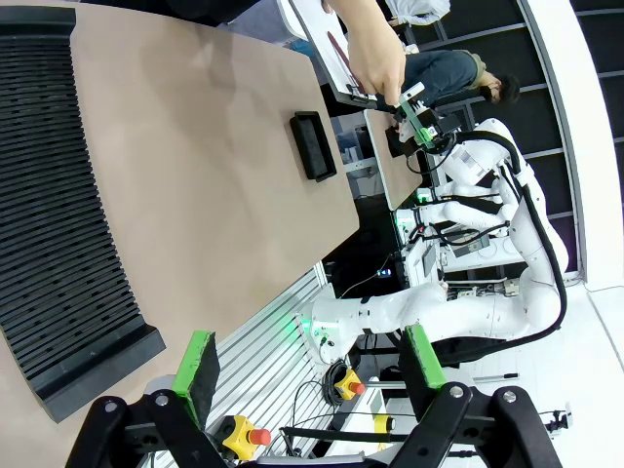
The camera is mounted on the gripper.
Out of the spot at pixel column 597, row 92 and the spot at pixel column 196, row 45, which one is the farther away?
The spot at pixel column 597, row 92.

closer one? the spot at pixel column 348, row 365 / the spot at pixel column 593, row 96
The spot at pixel column 348, row 365.

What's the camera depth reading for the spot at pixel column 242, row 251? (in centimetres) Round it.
~64 centimetres.

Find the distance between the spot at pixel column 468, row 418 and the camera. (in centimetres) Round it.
~9 centimetres.

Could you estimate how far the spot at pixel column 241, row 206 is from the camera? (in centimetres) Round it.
~66 centimetres.

